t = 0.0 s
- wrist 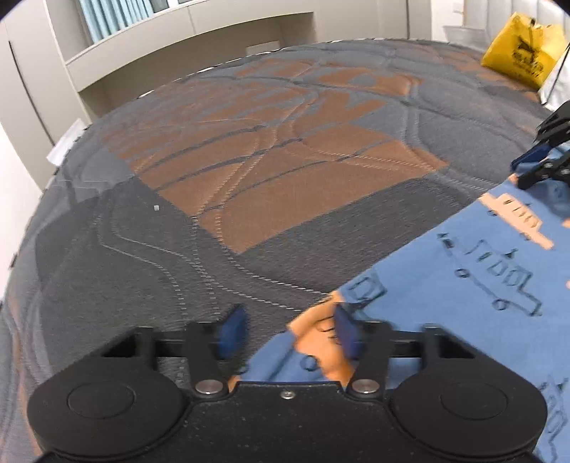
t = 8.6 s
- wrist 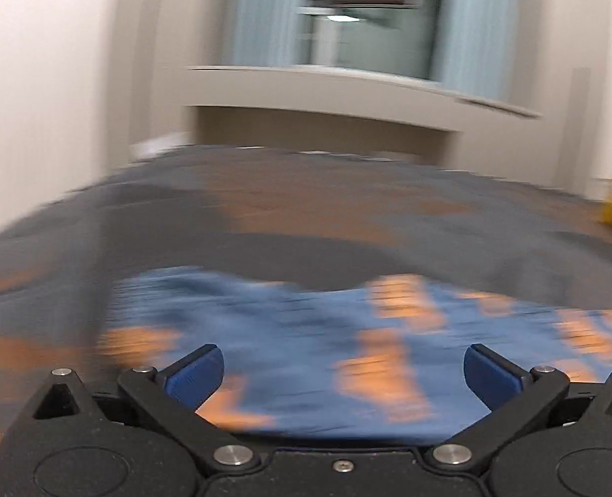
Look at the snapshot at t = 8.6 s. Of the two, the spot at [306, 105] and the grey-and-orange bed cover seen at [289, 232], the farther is the spot at [306, 105].
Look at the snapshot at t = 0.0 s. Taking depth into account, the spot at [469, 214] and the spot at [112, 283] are 33.4 centimeters apart.
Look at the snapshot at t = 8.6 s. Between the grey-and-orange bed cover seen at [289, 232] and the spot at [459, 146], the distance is 146.5 centimeters.
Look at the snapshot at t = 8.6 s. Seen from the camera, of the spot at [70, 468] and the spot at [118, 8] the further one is the spot at [118, 8].
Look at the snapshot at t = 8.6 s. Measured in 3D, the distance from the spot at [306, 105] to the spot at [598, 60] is 165.8 centimeters.
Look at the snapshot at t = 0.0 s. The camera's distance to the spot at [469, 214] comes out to 19.9 centimeters.
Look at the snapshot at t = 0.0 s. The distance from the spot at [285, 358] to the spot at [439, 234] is 14.7 centimeters.
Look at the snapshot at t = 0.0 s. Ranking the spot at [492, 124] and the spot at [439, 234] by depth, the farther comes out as the spot at [492, 124].
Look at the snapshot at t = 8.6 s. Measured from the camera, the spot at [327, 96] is 164.5 centimeters away.
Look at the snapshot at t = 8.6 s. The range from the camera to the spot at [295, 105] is 166.9 centimeters.
